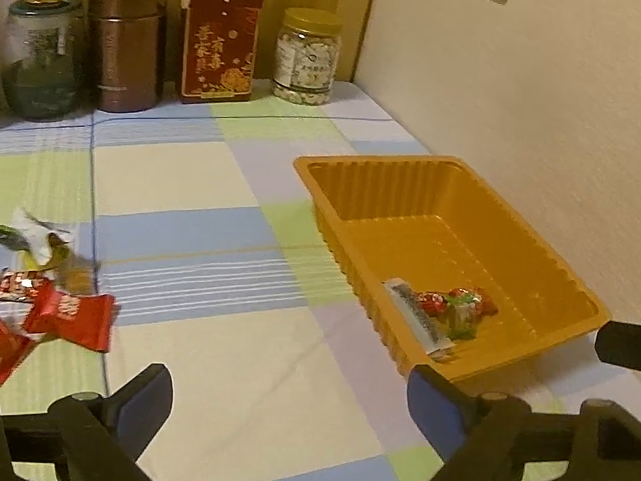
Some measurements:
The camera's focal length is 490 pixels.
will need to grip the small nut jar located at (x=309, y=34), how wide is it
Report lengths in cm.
9.6 centimetres
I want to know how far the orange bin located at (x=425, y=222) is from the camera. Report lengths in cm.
53.5 centimetres
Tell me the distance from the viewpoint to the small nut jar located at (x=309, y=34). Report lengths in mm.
672 millimetres
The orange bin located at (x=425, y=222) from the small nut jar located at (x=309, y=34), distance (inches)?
13.5 inches
